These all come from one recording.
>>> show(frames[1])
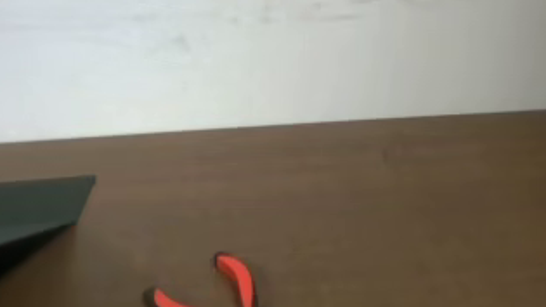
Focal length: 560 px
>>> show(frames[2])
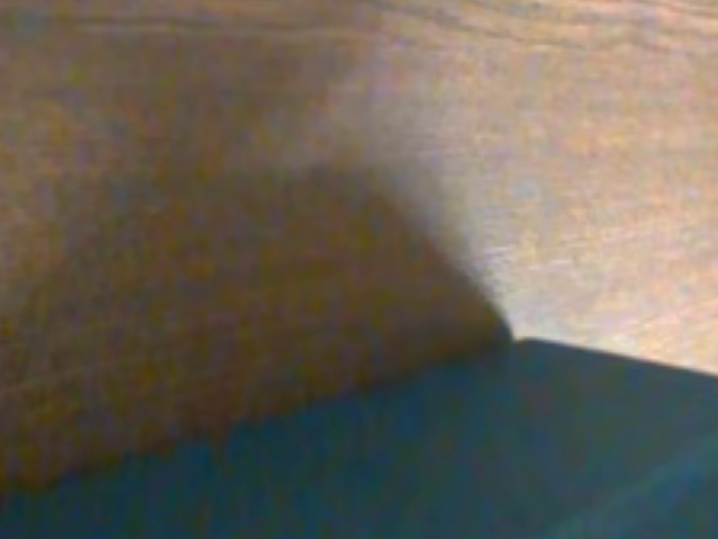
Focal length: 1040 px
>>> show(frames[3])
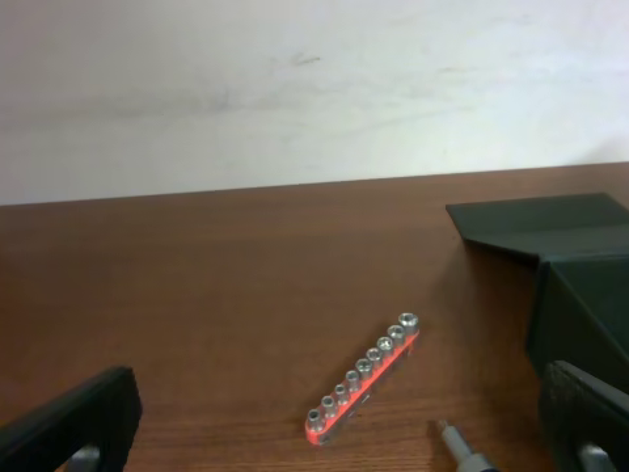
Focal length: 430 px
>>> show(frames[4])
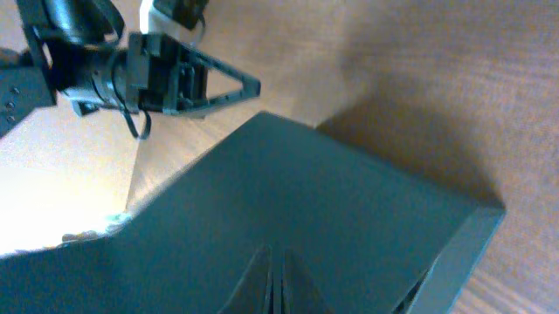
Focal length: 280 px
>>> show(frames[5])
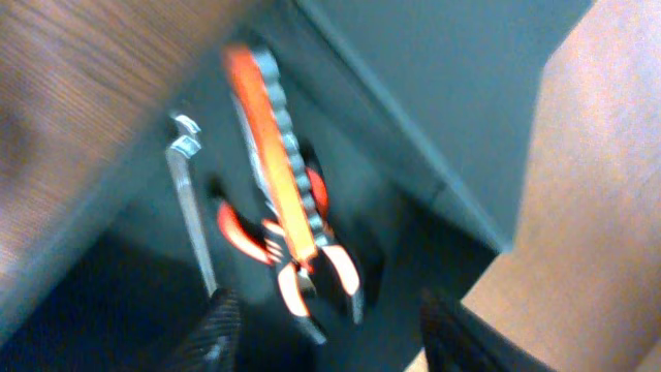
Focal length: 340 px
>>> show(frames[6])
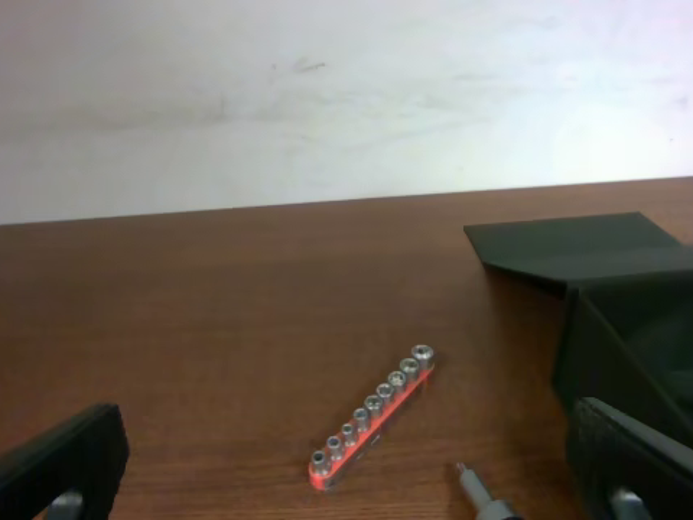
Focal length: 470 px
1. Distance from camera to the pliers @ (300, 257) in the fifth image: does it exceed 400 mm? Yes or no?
No
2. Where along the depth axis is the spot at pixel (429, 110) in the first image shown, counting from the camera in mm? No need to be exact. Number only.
633
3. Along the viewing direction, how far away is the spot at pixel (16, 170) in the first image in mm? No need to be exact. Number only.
568
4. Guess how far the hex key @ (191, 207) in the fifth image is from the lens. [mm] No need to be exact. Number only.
192
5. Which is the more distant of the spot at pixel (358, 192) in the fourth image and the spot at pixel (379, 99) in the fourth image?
spot at pixel (379, 99) in the fourth image
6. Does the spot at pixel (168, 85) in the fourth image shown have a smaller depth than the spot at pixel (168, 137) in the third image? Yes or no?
Yes
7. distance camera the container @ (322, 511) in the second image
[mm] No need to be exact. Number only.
185
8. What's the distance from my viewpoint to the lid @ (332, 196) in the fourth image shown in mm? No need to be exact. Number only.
180
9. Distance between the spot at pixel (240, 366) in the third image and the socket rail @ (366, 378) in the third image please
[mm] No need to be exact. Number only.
104
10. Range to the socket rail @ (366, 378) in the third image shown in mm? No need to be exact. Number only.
293
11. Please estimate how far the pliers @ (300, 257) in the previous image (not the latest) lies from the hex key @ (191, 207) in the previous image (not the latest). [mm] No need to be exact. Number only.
69
